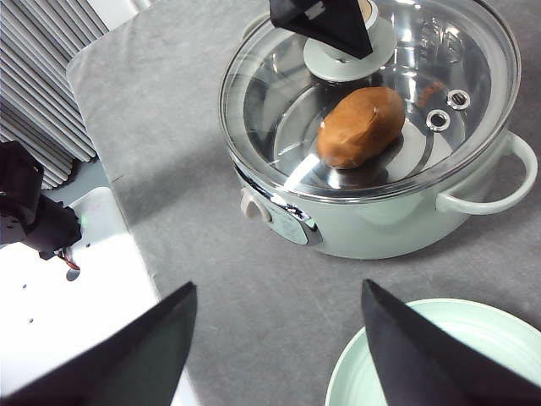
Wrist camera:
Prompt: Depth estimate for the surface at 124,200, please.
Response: around 50.5 centimeters

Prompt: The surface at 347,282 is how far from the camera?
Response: around 38.0 centimeters

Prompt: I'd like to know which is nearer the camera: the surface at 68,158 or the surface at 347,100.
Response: the surface at 347,100

